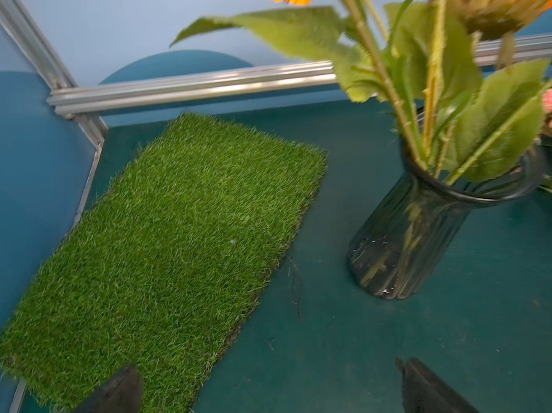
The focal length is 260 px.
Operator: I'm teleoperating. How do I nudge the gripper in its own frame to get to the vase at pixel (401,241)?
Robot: right by 132 mm; down by 52 mm; forward by 161 mm
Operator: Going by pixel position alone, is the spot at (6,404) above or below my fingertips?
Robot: below
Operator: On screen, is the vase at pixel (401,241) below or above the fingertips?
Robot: above
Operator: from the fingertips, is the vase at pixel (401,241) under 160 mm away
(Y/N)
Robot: N
